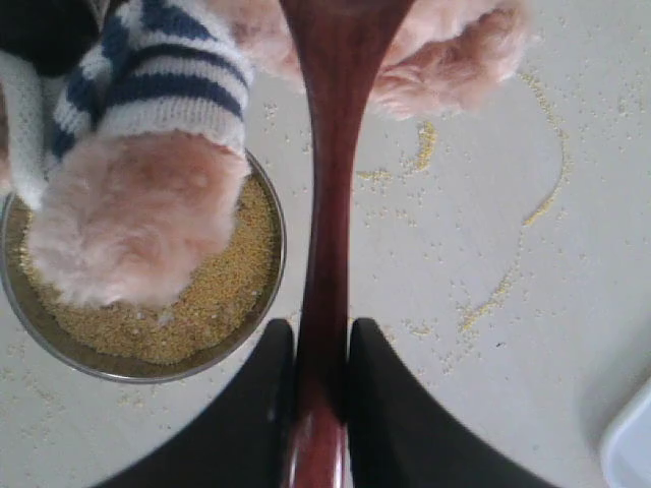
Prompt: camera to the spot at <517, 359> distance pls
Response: 0.335 meters

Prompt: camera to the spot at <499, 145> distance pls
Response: 0.324 meters

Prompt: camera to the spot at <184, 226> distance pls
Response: 0.130 meters

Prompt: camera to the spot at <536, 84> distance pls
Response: 0.323 meters

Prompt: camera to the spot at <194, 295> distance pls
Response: 0.272 meters

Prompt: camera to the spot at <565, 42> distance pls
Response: 0.323 meters

